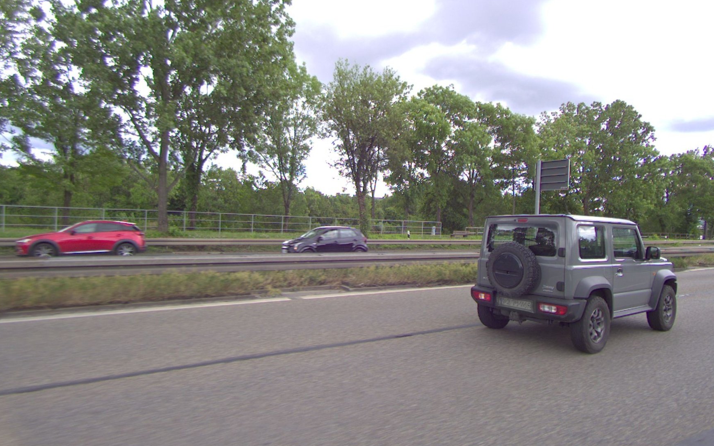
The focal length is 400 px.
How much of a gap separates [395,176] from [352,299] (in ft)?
98.1

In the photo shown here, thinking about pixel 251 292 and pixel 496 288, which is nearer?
pixel 496 288

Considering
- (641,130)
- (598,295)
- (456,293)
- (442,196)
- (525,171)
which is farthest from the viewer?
(641,130)

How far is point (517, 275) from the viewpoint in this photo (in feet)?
14.2

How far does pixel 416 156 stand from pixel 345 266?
2715cm

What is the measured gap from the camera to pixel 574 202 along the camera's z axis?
49.2m

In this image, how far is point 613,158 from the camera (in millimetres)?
51332

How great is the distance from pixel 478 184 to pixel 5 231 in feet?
126

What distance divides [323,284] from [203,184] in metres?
23.6

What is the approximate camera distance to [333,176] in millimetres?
28083

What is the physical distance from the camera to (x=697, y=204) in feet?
228

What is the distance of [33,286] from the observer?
684 centimetres

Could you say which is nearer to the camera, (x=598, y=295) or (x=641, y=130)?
(x=598, y=295)

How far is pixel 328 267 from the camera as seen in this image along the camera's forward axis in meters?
10.1

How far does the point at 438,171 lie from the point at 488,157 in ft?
21.5

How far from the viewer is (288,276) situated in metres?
9.59

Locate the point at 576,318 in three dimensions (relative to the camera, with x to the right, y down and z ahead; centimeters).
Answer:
(262, 110, 485)

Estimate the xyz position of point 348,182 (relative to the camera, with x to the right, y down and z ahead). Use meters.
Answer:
(-0.58, -2.73, 28.14)

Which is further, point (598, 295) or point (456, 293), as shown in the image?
point (598, 295)

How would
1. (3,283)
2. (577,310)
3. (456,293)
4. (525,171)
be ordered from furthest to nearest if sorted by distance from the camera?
(525,171) → (3,283) → (577,310) → (456,293)

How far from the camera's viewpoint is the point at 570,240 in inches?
193

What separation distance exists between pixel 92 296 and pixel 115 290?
39 centimetres

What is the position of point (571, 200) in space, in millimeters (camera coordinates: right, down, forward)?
(25983, -2615, 49233)
